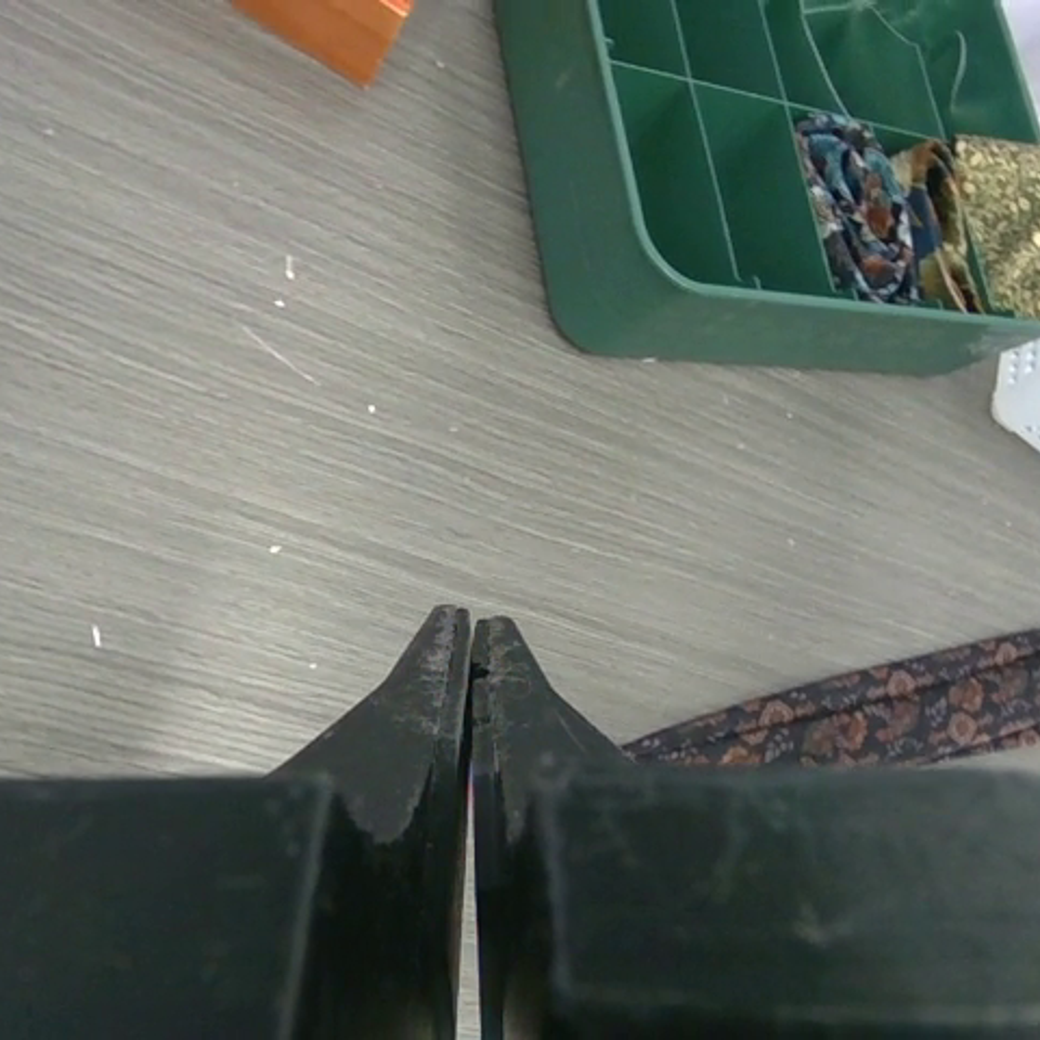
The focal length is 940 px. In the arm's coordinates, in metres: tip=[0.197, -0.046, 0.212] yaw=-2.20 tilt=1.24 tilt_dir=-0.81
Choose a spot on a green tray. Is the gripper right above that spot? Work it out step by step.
Green tray: at (664, 87)
Where the gripper would land: (206, 746)
Gap right in the image ≈ 0.159 m
Gap up in the image ≈ 0.289 m
Image right, in the arm's axes = (cos(yaw), sin(yaw)) = (cos(-2.20), sin(-2.20)) = (-0.589, -0.808)
Image up, in the arm's axes = (-sin(yaw), cos(yaw)) = (0.808, -0.589)
Move = gap right × image right + gap up × image up = 0.159 × (-0.589, -0.808) + 0.289 × (0.808, -0.589) = (0.140, -0.299) m
Target = tip + move = (0.197, -0.046) + (0.140, -0.299) = (0.337, -0.345) m
Distance to move = √(0.140² + (-0.299)²) = 0.330 m
Lined up (within 0.02 m)? 0.330 ≥ 0.02, so no
